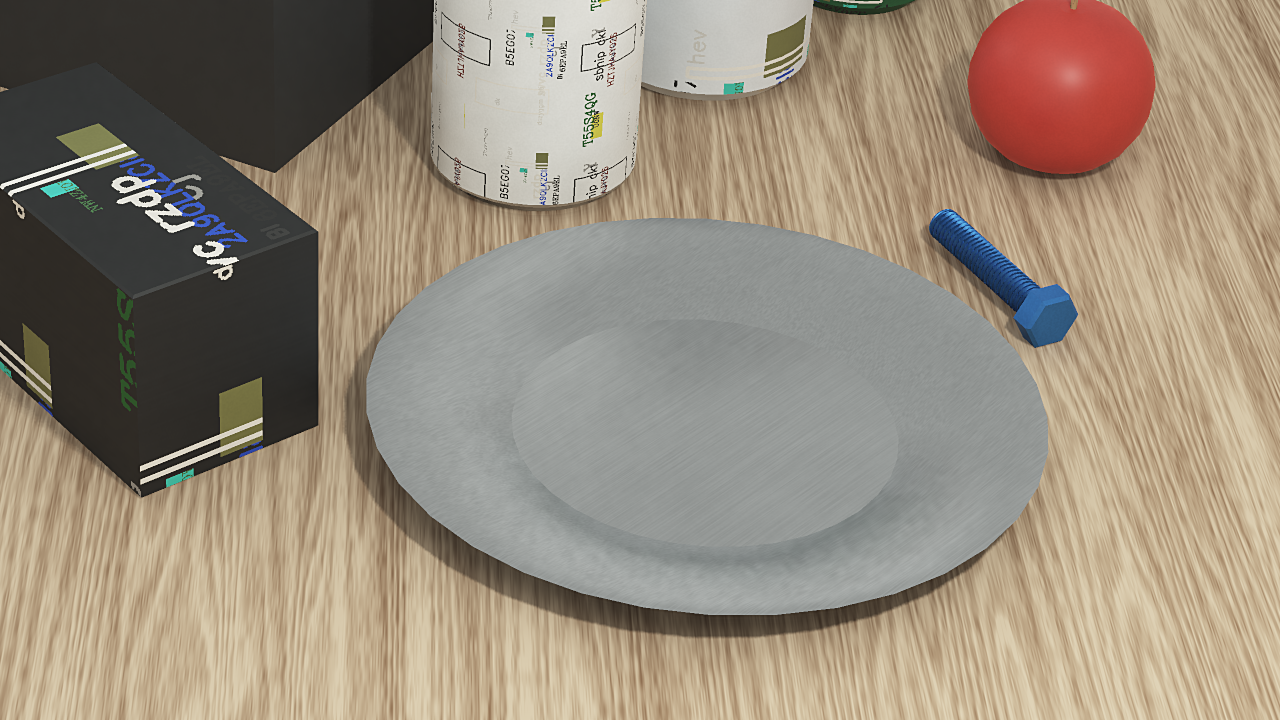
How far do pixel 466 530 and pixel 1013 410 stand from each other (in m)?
0.186

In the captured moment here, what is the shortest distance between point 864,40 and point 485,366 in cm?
28.7

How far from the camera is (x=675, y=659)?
2.784ft

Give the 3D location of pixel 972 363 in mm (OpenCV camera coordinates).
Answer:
(108, 1, 960)

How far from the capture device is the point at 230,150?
105.9 cm

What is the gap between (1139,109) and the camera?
1061 mm

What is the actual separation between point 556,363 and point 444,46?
133mm

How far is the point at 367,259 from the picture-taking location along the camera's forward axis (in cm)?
101.2

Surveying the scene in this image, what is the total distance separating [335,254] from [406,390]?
0.103 m

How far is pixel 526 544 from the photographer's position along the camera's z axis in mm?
867

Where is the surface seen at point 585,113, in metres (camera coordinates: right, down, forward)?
(-0.019, -0.085, 1.023)

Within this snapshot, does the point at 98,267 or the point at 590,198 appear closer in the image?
the point at 98,267

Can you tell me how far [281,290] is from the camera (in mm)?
891

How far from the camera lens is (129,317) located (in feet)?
2.819

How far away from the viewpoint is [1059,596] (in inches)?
34.78

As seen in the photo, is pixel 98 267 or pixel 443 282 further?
pixel 443 282
